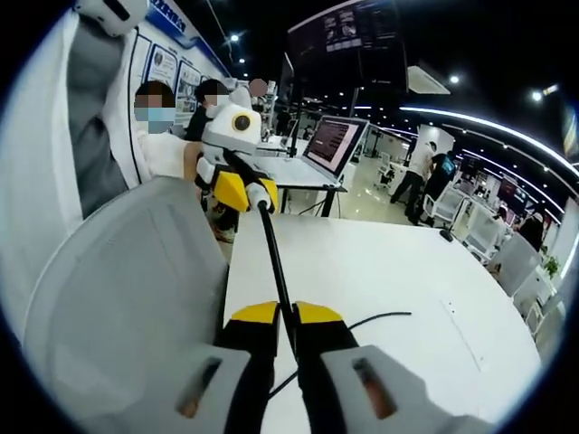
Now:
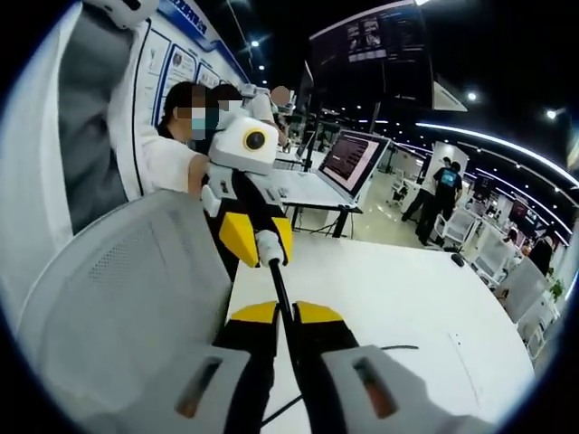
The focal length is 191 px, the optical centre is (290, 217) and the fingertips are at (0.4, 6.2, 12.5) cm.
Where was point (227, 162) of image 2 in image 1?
[218, 142]
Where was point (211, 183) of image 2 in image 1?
[205, 156]
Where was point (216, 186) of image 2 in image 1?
[210, 157]
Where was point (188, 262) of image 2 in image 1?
[185, 245]
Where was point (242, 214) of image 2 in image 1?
[234, 173]
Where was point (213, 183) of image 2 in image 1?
[207, 156]
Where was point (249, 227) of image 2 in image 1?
[240, 182]
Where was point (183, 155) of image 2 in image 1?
[177, 143]
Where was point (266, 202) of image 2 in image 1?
[253, 170]
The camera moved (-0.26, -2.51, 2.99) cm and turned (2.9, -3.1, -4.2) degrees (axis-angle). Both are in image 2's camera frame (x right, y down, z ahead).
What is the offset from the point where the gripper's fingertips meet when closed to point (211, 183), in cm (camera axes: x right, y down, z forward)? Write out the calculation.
In image 1: (205, 156)
Lens distortion: too large to triangulate
Depth by eye ≈ 17.0 cm
Right of the camera ≈ -7.6 cm
Down from the camera ≈ -3.2 cm
Offset = (right, down, depth) - fingertips = (-7.6, -3.2, 17.0) - (0.4, 6.2, 12.5) = (-8.0, -9.4, 4.5) cm
If I closed now, would that point be between the fingertips? no
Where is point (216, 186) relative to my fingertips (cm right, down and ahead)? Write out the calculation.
In image 1: (210, 157)
Lens distortion: too large to triangulate
Depth by eye ≈ 17.0 cm
Right of the camera ≈ -7.0 cm
Down from the camera ≈ -2.9 cm
Offset = (right, down, depth) - fingertips = (-7.0, -2.9, 17.0) - (0.4, 6.2, 12.5) = (-7.4, -9.1, 4.5) cm
If I closed now, would that point be between the fingertips? no
